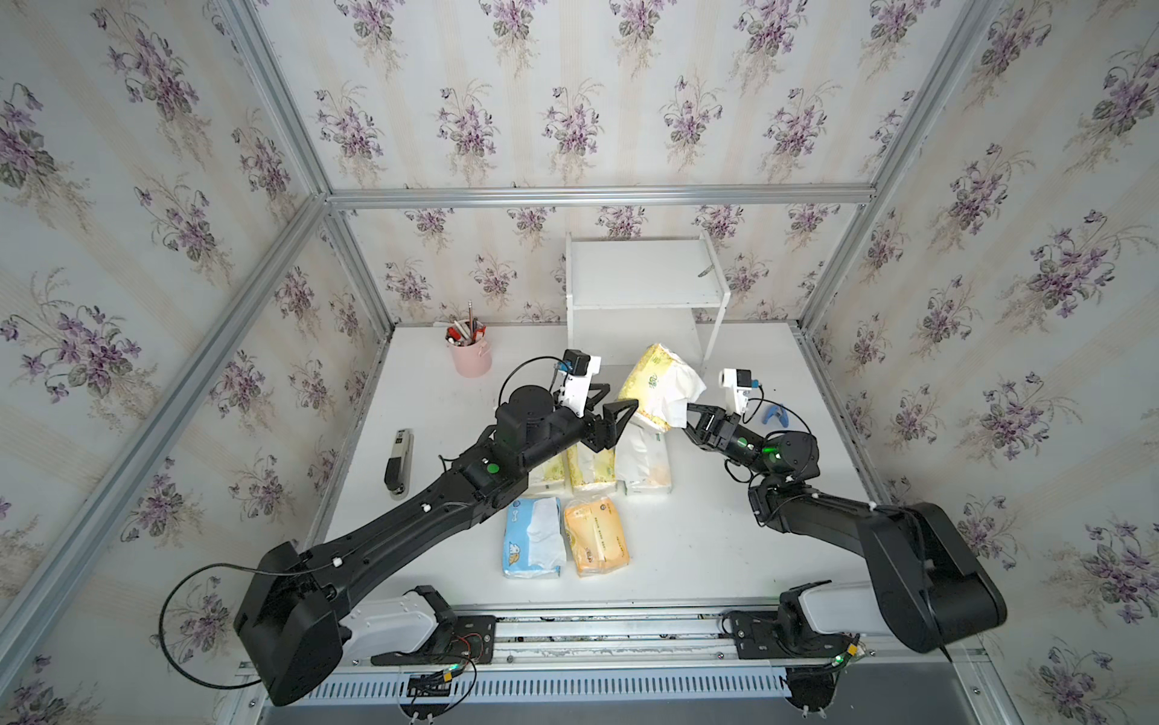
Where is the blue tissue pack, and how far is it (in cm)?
(533, 541), 79.6 cm
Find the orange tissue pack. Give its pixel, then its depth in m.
(594, 526), 0.841 m
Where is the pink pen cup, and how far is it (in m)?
(475, 359), 1.057 m
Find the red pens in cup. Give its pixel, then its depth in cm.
(462, 333), 107.0 cm
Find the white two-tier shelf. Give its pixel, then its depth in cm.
(629, 296), 80.7 cm
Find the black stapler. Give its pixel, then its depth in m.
(399, 475), 0.882 m
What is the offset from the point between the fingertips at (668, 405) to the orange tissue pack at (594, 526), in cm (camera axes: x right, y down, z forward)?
-12.0, 24.1, 11.1
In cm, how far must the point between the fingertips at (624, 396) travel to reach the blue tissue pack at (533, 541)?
32.2
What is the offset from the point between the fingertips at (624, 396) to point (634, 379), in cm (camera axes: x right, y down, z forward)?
1.5, -2.8, -0.4
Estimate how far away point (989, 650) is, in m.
0.74
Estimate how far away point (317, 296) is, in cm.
95.9
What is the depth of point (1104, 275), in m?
0.58
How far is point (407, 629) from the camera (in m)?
0.58
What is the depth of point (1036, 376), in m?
0.67
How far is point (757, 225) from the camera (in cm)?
105.0
